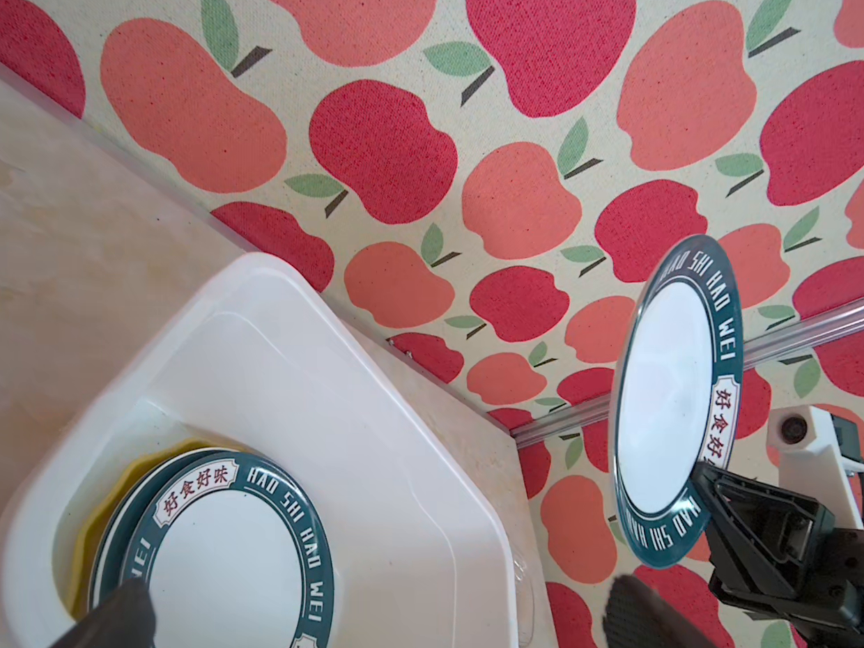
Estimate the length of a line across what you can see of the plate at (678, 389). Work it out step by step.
Actual size ≈ 20.0 cm
Edge pixels: (655, 568), (694, 236)
Size in the image = sqrt((694 - 655)^2 + (568 - 236)^2) = 334 px
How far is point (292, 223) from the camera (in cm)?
59.2
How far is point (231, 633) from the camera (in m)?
0.334
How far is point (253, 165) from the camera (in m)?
0.528
